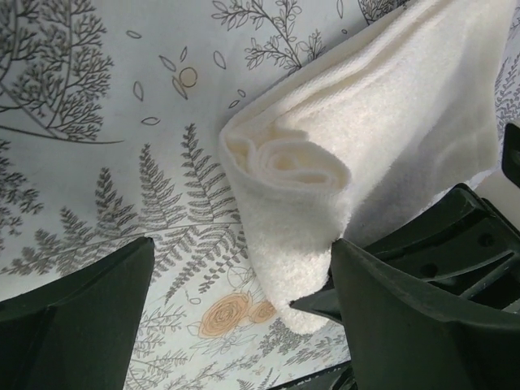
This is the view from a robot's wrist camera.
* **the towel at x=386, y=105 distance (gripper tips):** 4.4 inches
